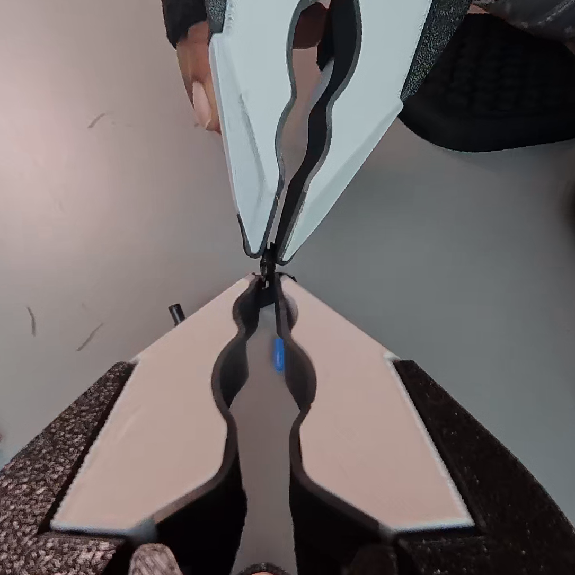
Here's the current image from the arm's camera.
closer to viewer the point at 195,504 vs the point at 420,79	the point at 195,504
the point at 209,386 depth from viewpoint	9 centimetres
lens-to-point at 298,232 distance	15 centimetres
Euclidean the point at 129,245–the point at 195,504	16 centimetres
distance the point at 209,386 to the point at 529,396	19 centimetres
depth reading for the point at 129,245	21 centimetres
